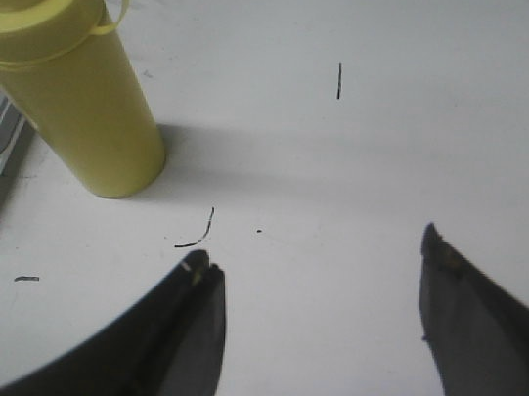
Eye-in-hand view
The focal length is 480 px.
> How far is the bottle from my fingertips? Use mm. Tell me briefly.
Measured from the fingertips, the bottle is 173 millimetres away.
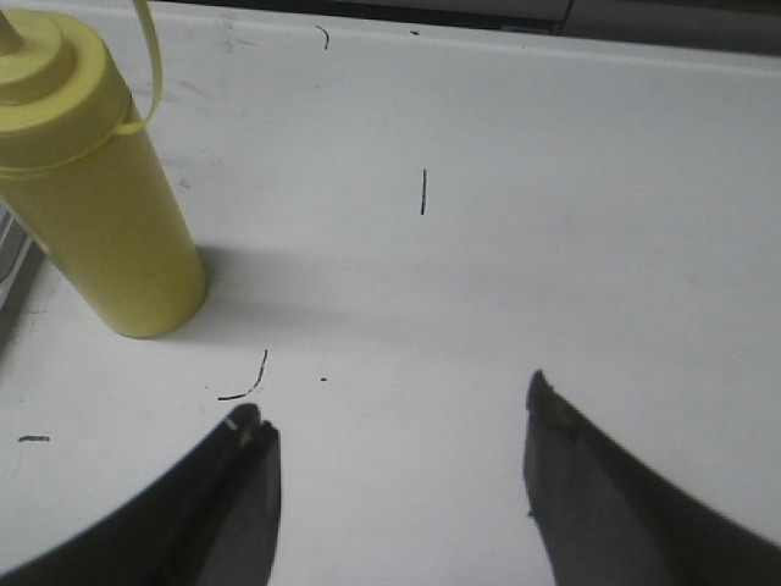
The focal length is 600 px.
> How far is the bottle from my fingertips? Use mm. Tell me briefly.
Measured from the fingertips, the bottle is 173 millimetres away.
